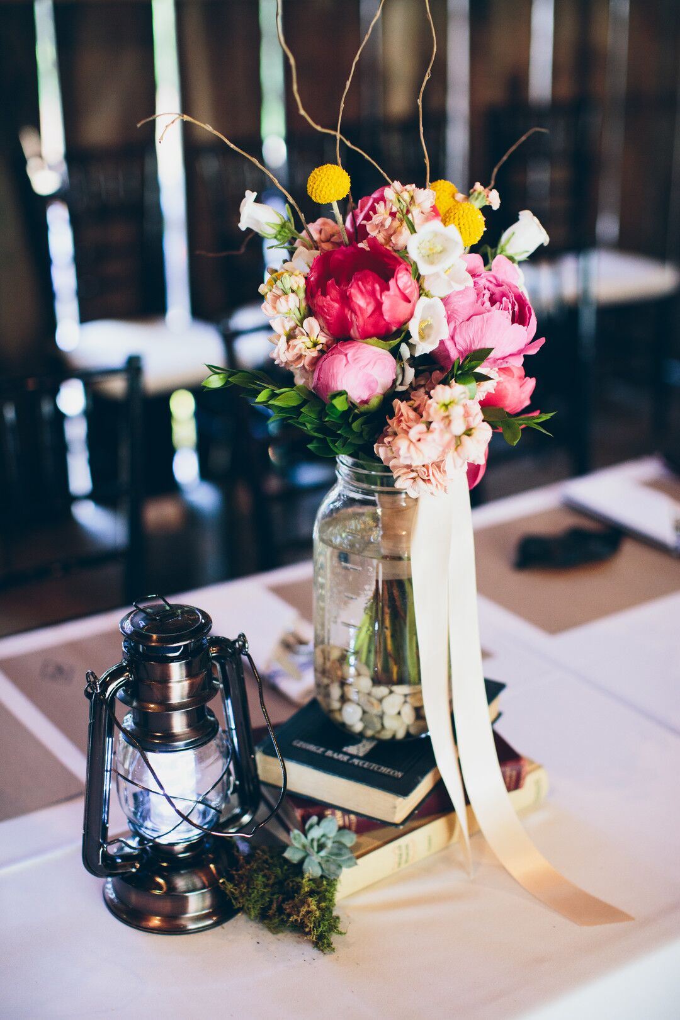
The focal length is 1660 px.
- Between the yellow book at x=428, y=837 and the vintage book at x=374, y=827, how far is it? Measure in meters.
- approximately 0.04 m
- Between the flower arrangement at x=396, y=325 and the glass jar at x=367, y=605, how far is it? Measure in meters.
- approximately 0.18 m
- Between the ivory ribbon at x=469, y=702 and pixel x=378, y=757, how far is it? Measure in meters.
- approximately 0.07 m
- Between pixel x=522, y=649 and pixel x=289, y=652, how far is it? Measure in meters.
- approximately 0.19 m
- Which has the larger depth value, pixel x=378, y=757 or pixel x=289, y=652?
- pixel x=289, y=652
- How far from the camera would you say the ivory ribbon at x=469, y=702 is? Measure in meters.
- approximately 1.04 m
- Would you say the yellow book at x=428, y=837 sits under 2 m away from the camera?
- yes
